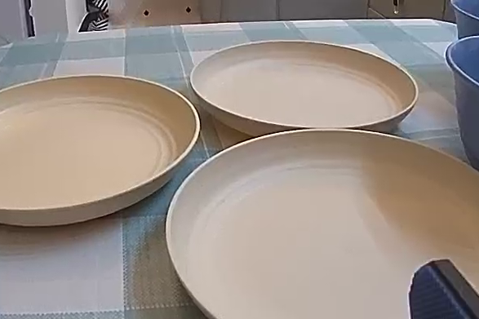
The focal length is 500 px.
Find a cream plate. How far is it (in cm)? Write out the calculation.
Pixel: (275, 86)
Edge pixels: (194, 90), (414, 82)
Apparent size = √((414 - 194)² + (90 - 82)²) = 220 px
Actual size ≈ 19.8 cm
Depth = focal length × actual size / apparent size = 500 × 19.8 / 220 = 45.0 cm
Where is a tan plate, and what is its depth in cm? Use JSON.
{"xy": [62, 148], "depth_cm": 36.9}
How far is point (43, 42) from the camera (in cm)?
61.9
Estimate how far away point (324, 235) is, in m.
0.27
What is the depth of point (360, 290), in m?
0.23
